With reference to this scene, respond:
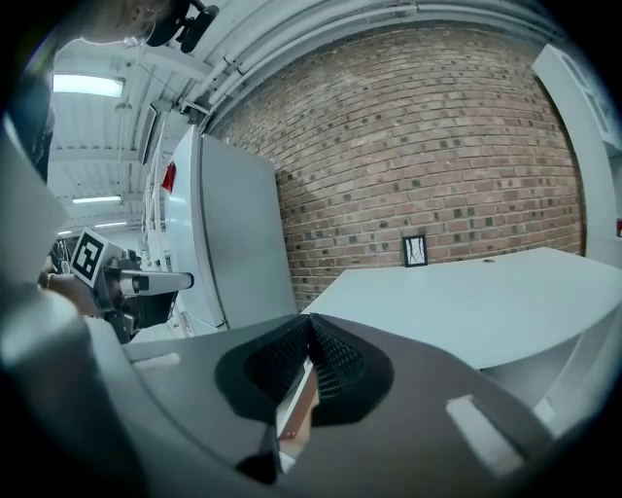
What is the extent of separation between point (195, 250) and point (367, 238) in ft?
2.60

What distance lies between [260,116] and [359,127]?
0.91 meters

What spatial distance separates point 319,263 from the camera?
3.018 ft

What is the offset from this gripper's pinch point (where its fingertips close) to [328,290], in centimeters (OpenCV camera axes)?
(7.6, 14.1, 48.5)

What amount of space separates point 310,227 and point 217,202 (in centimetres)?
54.4

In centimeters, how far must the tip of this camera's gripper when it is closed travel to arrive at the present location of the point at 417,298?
45.5

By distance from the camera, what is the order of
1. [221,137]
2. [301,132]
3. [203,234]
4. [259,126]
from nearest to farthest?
[203,234] → [301,132] → [259,126] → [221,137]

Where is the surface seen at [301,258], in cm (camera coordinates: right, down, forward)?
(-7.2, 9.8, 98.0)

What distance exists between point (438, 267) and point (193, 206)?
105.6 centimetres

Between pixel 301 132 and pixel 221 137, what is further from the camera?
pixel 221 137

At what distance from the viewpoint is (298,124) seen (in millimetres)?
853

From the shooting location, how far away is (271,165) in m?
0.89

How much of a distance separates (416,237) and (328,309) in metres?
0.55

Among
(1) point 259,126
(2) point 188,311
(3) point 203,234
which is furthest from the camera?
(1) point 259,126

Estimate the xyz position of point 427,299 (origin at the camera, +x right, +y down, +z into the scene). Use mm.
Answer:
(351, 170, 366)

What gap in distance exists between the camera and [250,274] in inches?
26.65

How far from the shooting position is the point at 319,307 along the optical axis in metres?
0.46

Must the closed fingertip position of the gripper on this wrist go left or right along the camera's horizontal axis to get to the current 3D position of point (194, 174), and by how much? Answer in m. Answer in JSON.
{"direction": "left", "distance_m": 0.454}

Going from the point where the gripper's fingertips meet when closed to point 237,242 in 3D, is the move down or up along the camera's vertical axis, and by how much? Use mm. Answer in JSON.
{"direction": "up", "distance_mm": 57}

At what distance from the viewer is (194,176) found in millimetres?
453

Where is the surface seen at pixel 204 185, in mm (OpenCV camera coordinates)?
(-439, -237, 496)

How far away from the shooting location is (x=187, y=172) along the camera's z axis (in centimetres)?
44.4

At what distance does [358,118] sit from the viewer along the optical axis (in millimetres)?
675

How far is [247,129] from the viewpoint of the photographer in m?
1.09

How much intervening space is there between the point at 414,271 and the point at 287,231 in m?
0.80

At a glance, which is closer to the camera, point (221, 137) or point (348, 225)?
point (348, 225)

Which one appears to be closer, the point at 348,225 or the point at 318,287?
the point at 348,225
